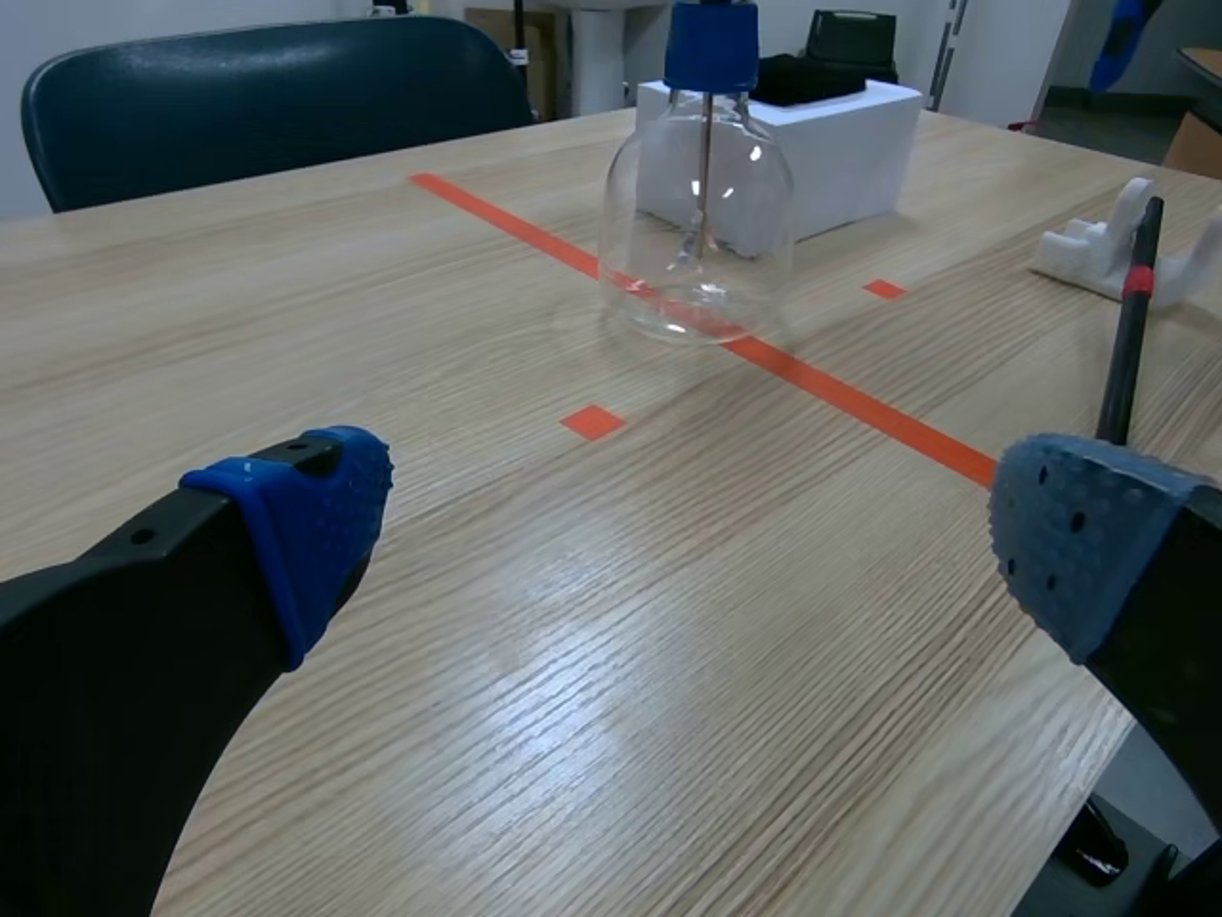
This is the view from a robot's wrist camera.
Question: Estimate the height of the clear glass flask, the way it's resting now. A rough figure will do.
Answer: 10 centimetres.

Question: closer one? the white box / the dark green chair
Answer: The white box.

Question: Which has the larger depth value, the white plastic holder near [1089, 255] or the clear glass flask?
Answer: The white plastic holder.

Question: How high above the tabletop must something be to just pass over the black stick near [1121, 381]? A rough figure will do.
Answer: 4 centimetres.

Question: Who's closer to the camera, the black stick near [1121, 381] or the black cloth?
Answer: The black stick.

